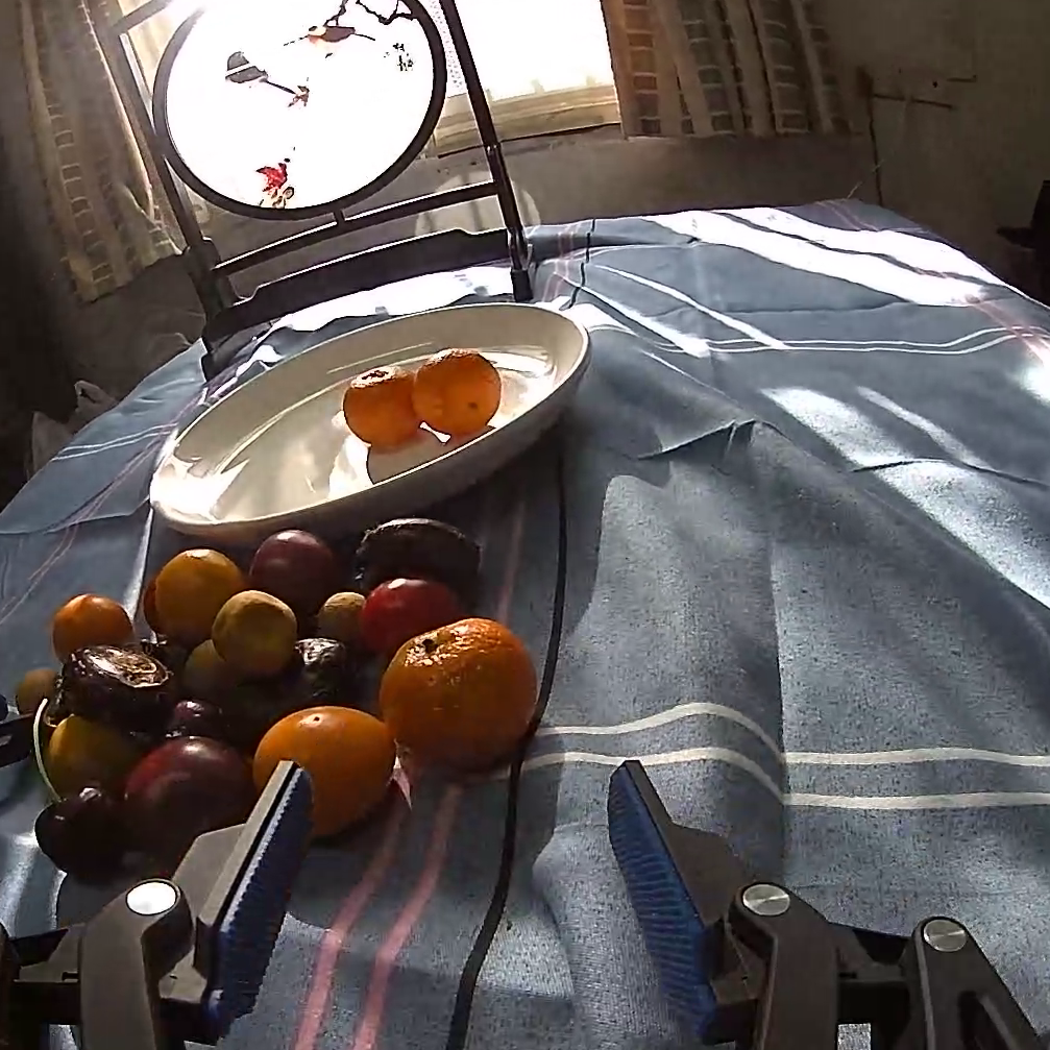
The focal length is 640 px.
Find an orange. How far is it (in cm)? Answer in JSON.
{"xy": [330, 763], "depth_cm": 15.7}
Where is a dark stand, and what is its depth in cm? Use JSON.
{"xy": [303, 112], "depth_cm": 48.4}
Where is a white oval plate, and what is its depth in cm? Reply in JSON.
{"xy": [251, 487], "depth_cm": 34.8}
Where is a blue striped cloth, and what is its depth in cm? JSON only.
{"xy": [929, 581], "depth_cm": 16.8}
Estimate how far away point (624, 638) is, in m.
0.190
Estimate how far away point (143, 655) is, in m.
0.202
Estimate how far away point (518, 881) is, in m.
0.142
